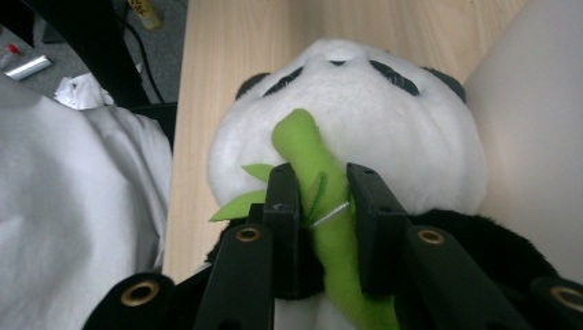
Question: The surface at (x=135, y=17) and the surface at (x=129, y=237): which one is nearer to the camera?
A: the surface at (x=135, y=17) B: the surface at (x=129, y=237)
Answer: B: the surface at (x=129, y=237)

Question: The surface at (x=187, y=216) and the surface at (x=278, y=26): which one is nearer to the camera?
A: the surface at (x=278, y=26) B: the surface at (x=187, y=216)
Answer: B: the surface at (x=187, y=216)

Question: The surface at (x=281, y=136) and the surface at (x=25, y=70): which one is nearer to the camera?
A: the surface at (x=25, y=70) B: the surface at (x=281, y=136)
Answer: B: the surface at (x=281, y=136)

Question: Could you estimate how far the surface at (x=58, y=52) is from the camera?
A: 2951 mm B: 1110 mm C: 1809 mm
Answer: B: 1110 mm

